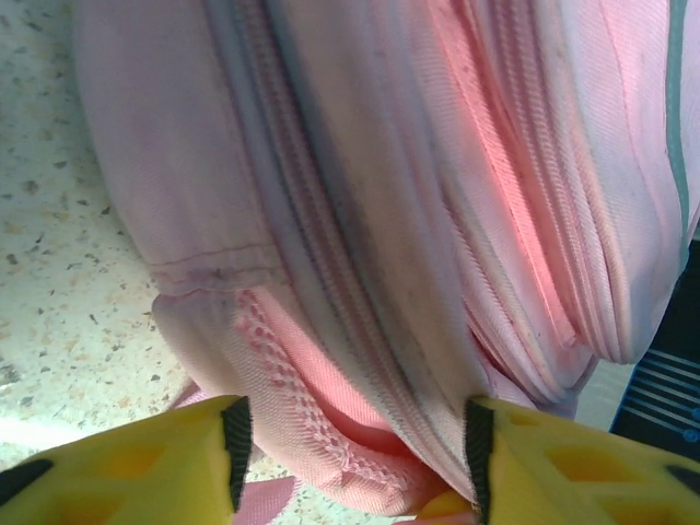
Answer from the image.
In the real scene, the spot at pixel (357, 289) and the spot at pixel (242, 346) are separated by 29 mm, point to point.
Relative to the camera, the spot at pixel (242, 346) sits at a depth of 95 mm.
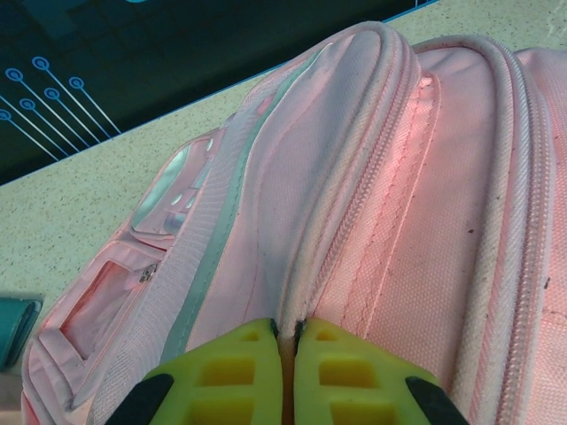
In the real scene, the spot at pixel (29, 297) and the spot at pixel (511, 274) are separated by 488 mm, point to point.
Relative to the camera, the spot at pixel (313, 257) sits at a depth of 89 mm.
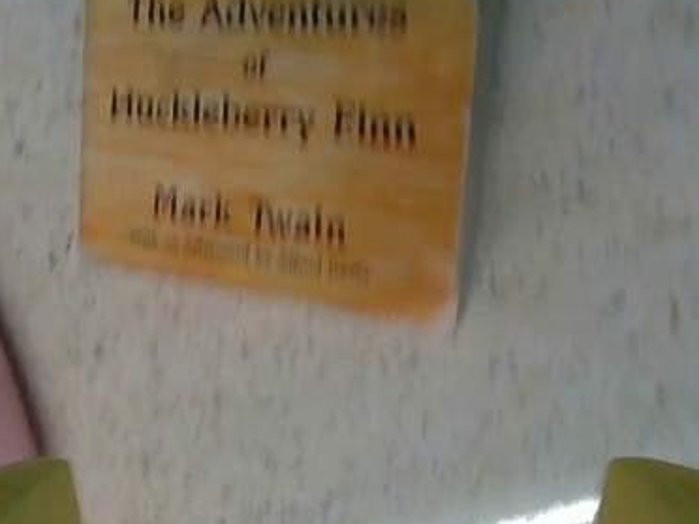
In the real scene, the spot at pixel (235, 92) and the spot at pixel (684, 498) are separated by 130 mm, point to point.
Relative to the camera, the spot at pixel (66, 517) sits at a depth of 92 mm.
